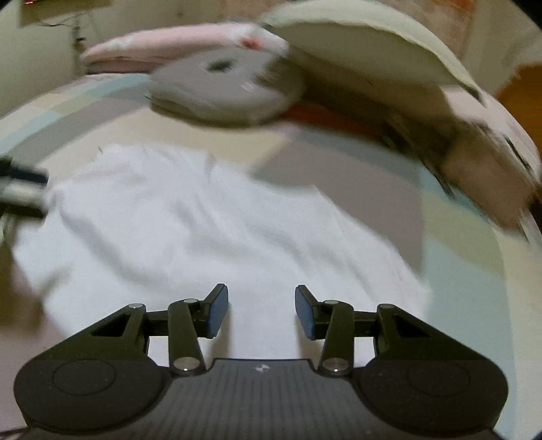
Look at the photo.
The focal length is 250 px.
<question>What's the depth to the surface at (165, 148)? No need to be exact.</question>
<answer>About 34 cm from the camera.</answer>
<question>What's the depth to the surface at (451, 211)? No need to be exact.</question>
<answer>About 33 cm from the camera.</answer>
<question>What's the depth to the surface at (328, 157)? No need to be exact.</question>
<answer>About 37 cm from the camera.</answer>
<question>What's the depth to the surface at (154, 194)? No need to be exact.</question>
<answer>About 26 cm from the camera.</answer>
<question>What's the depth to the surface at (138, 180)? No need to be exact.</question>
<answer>About 28 cm from the camera.</answer>
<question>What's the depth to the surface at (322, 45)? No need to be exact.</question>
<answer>About 37 cm from the camera.</answer>
